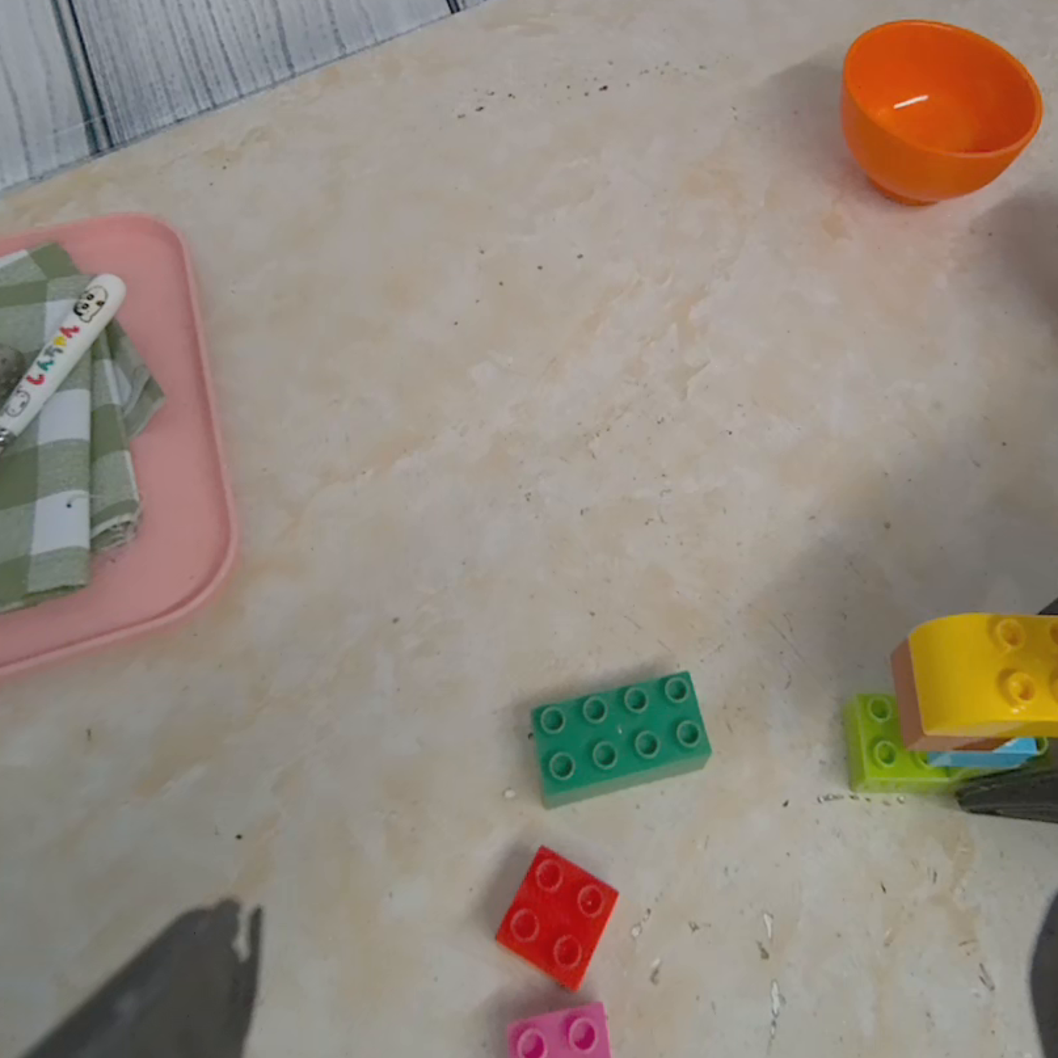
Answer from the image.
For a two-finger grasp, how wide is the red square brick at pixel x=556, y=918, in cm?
3.1
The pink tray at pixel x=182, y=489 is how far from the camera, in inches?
14.6
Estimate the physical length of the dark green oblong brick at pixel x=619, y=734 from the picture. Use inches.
2.5
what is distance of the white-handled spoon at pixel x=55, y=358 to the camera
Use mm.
373
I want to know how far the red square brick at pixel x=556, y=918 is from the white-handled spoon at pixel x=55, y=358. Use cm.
29.4
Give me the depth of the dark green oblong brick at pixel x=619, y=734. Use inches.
12.8
